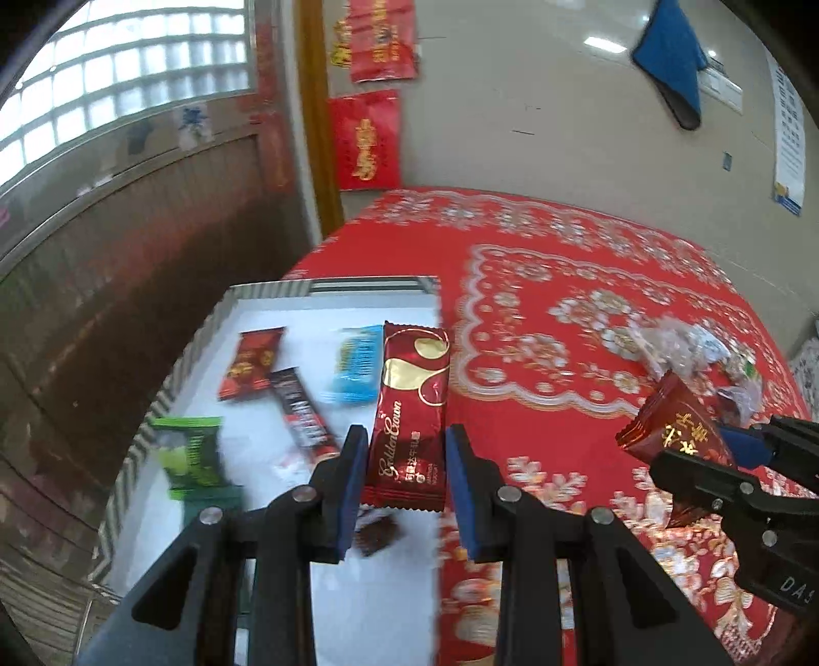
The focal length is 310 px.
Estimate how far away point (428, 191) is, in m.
0.64
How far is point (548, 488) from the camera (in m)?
0.18
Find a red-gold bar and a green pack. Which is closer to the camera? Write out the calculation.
Red-gold bar: pixel (405, 470), depth ≈ 11.3 cm
Green pack: pixel (186, 442), depth ≈ 16.4 cm
Depths: 11.3 < 16.4
Answer: red-gold bar
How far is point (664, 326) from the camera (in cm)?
25.5
